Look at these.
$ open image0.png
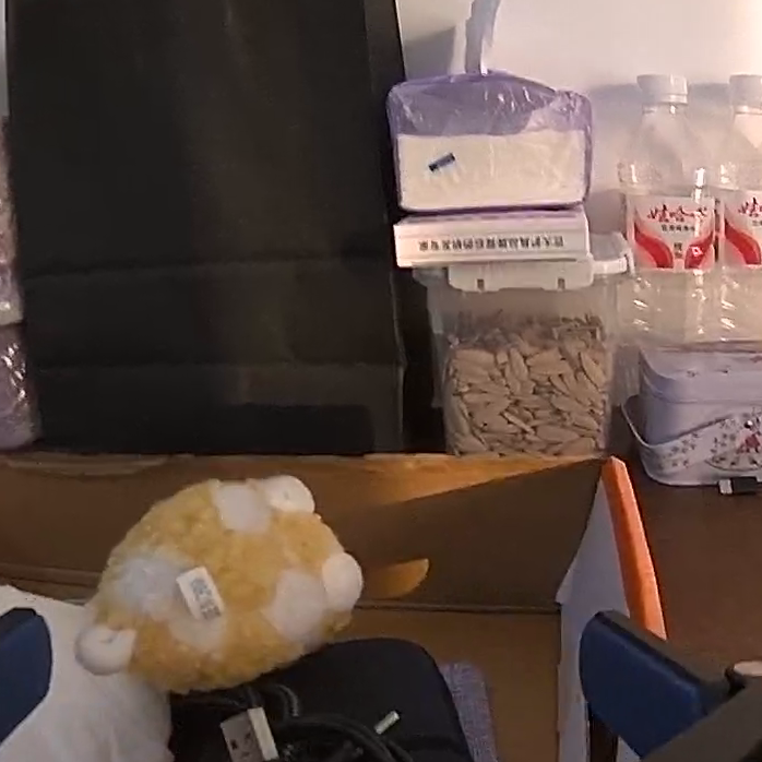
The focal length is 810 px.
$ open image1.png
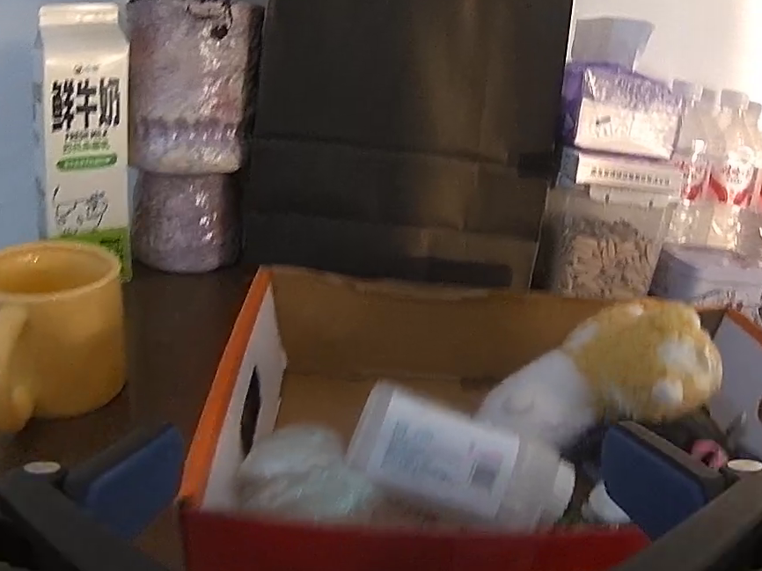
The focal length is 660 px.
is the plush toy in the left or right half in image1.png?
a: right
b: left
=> a
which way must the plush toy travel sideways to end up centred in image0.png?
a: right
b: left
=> a
